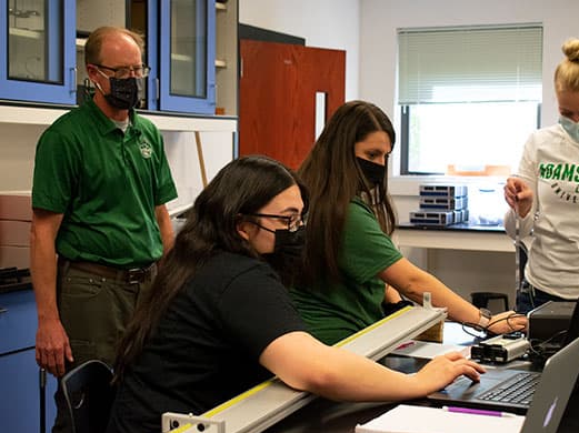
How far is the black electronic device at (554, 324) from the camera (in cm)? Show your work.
Opposite edges: (527, 317), (572, 317)
True span ≈ 10.2 cm
Span in pixels = 572 - 527 = 45 px
Focal length ≈ 880 px
Depth = focal length × true span / span in pixels = 880 × 10.2 / 45 = 199.5 cm
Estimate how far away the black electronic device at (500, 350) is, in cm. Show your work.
Opposite edges: (470, 354), (530, 345)
True span ≈ 13.3 cm
Span in pixels = √((530 - 470)² + (354 - 345)²) = 61 px
Depth = focal length × true span / span in pixels = 880 × 13.3 / 61 = 191.9 cm
